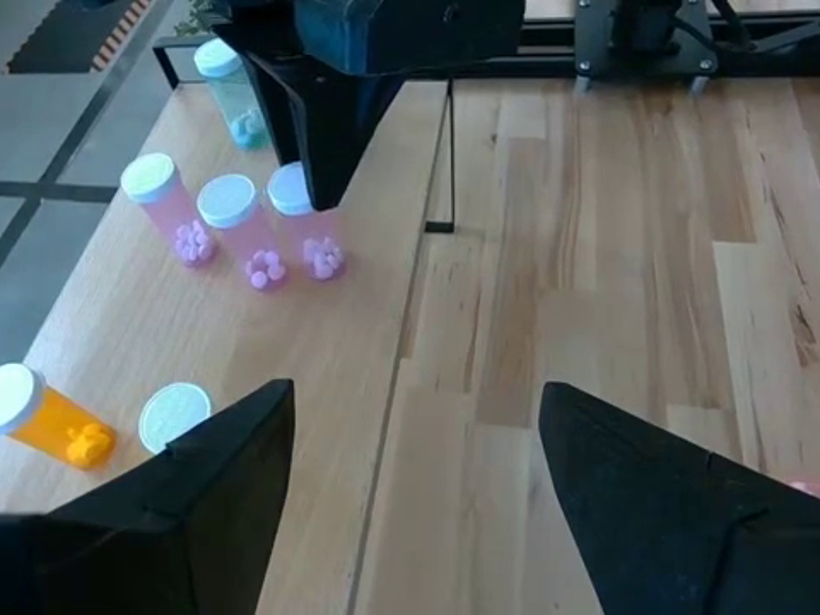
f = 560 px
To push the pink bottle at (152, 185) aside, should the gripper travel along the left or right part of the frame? left
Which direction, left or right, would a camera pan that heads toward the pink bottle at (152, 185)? left
